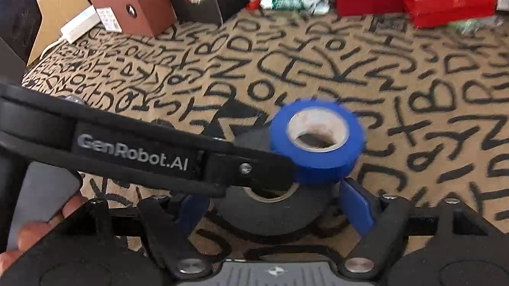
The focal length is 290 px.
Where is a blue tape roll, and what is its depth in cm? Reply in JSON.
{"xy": [318, 165], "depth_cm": 15.4}
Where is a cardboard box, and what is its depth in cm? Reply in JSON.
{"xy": [63, 3], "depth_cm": 65.5}
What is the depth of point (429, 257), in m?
0.055
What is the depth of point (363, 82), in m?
0.241
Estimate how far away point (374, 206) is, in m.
0.101
